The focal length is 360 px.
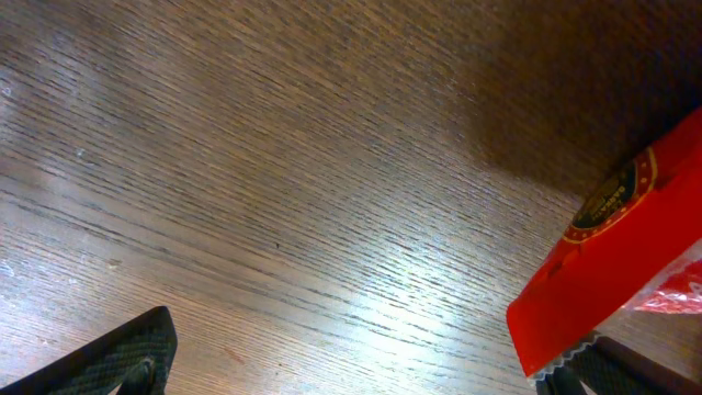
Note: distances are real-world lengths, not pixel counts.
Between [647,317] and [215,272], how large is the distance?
0.582 ft

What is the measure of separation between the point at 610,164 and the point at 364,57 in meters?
0.085

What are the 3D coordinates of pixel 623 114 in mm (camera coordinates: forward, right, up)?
(105, 81, 25)

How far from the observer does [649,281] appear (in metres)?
0.064

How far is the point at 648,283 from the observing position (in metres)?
0.065

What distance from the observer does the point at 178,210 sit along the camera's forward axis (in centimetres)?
12.4

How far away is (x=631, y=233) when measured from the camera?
7.2 centimetres

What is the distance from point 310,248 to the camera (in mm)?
131

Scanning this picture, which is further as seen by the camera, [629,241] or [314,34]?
[314,34]

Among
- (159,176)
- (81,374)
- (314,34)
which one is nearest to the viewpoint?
(81,374)

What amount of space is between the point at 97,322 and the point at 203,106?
0.374 ft

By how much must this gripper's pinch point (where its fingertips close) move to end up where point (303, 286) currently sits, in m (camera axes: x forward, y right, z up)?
(0.045, -0.018, -0.001)

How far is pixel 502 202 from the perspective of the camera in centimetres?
12.0

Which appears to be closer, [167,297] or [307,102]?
[307,102]

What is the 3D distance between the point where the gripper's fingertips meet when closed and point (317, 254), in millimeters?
41

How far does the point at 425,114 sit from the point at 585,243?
0.176 ft

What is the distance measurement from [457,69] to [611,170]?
0.062m

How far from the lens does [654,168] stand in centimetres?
7.9

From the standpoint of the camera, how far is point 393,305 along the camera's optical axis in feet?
0.474

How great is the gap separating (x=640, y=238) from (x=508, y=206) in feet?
0.171

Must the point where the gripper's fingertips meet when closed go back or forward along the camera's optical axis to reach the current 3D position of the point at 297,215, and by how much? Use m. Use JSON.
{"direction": "forward", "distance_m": 0.029}

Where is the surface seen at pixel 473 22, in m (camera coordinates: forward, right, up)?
(0.093, 0.032, 0.046)

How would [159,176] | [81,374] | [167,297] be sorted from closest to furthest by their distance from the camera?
[81,374]
[159,176]
[167,297]

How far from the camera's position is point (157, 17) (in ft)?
0.308

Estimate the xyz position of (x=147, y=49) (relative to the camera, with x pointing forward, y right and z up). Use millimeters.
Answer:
(98, -57, 41)

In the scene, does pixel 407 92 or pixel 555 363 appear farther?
pixel 407 92

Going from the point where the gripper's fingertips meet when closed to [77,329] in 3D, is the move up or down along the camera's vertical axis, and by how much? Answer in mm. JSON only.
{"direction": "down", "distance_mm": 24}
